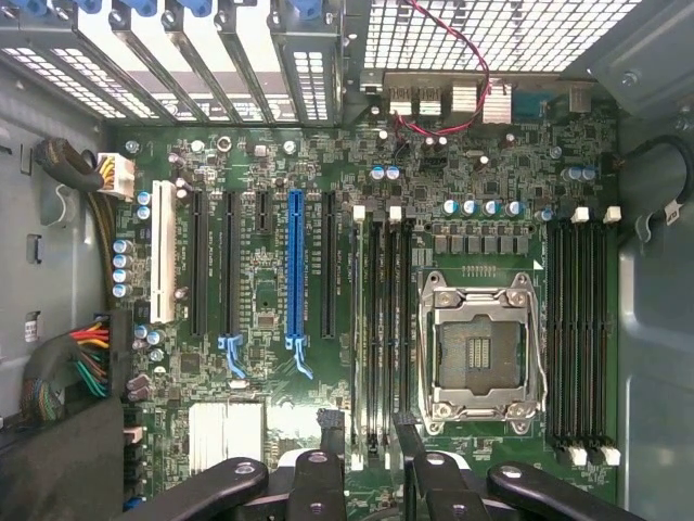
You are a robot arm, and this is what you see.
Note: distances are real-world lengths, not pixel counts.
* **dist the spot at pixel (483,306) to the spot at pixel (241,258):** 0.154 metres.
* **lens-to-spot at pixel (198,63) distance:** 0.190 metres.
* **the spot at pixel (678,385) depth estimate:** 0.228 metres.
